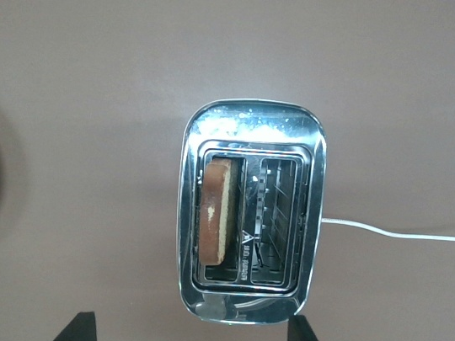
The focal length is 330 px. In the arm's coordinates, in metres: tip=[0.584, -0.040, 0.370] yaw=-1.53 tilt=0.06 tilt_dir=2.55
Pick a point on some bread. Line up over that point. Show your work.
Bread: pixel (219, 184)
Spot straight below the gripper: (209, 242)
Gap right in the picture ~ 0.010 m
Gap up in the picture ~ 0.054 m
Picture right, in the arm's axes = (cos(yaw), sin(yaw)) = (cos(-1.53), sin(-1.53)) = (0.041, -0.999)
Picture up, in the arm's axes = (-sin(yaw), cos(yaw)) = (0.999, 0.041)
Move = gap right * picture right + gap up * picture up = 0.010 * (0.041, -0.999) + 0.054 * (0.999, 0.041) = (0.054, -0.008) m
Target = tip + move = (0.584, -0.040) + (0.054, -0.008) = (0.638, -0.048) m
Length of the move = sqrt(0.054**2 + (-0.008)**2) = 0.055 m
Lined up already (within 0.02 m)? 0.055 >= 0.02, so no
